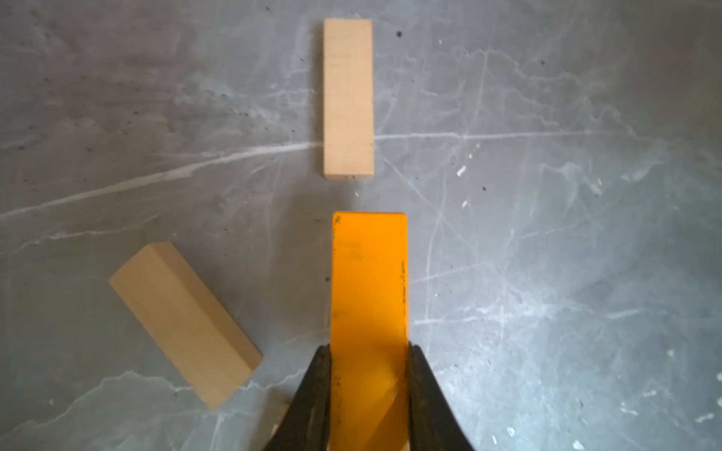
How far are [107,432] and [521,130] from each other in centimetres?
25.8

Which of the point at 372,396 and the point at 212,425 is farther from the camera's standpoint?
the point at 212,425

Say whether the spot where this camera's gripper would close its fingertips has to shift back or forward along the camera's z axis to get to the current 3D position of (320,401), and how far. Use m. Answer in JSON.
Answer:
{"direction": "back", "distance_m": 0.022}

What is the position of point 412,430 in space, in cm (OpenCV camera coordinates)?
(1.6, 6.3, 8.0)

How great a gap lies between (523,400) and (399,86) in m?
0.17

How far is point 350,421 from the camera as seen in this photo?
79 mm

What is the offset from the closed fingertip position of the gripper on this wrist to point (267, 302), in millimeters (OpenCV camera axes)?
(-49, -10, 34)

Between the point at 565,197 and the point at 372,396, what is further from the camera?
the point at 565,197

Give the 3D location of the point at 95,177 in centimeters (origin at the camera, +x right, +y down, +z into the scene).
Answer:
(-13.9, -2.0, 13.1)

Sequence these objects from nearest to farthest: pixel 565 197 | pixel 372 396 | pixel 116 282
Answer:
pixel 372 396 < pixel 116 282 < pixel 565 197

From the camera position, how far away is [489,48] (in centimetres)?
13.9

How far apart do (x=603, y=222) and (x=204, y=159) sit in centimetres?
21.7

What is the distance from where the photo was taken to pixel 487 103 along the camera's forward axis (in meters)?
0.14

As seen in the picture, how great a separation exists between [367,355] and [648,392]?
0.17 m

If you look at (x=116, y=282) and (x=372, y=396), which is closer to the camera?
(x=372, y=396)

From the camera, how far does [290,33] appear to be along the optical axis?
5.33 inches

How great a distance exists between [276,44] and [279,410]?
17.9 cm

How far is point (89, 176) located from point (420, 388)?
182 millimetres

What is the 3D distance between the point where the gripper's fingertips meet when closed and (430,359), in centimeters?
5.3

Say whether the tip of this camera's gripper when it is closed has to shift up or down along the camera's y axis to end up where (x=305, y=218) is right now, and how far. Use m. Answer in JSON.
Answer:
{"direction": "up", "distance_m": 0.051}

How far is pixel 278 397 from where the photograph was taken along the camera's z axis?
12.9 cm

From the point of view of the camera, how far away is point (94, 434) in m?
0.12

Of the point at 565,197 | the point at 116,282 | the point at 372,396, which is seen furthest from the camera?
the point at 565,197

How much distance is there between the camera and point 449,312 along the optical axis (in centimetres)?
13.2

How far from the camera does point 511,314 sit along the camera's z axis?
13.3cm

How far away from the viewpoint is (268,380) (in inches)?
5.09

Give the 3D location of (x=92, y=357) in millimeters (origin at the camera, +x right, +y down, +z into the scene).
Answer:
(-136, 65, 127)
